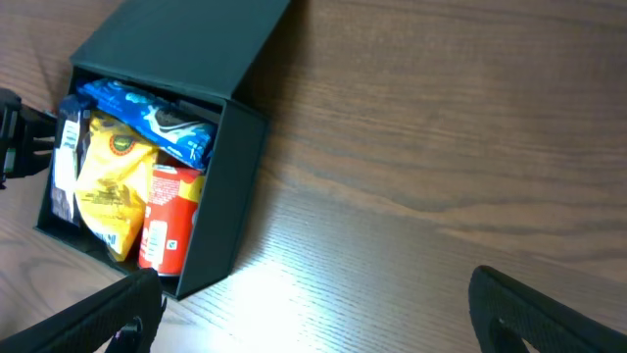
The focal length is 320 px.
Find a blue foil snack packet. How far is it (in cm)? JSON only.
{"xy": [170, 127], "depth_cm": 28.1}
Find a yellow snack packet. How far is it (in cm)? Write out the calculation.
Position in the image: (116, 172)
Edge pixels: (101, 238), (127, 126)
Span in the image = √((127 - 101)² + (238 - 126)²) = 115 px
Real span ≈ 11.4 cm
Depth = focal length × real span / span in the image = 320 × 11.4 / 115 = 31.7 cm
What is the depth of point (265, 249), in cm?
33.5
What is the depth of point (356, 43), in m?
0.312
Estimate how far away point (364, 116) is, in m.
0.307
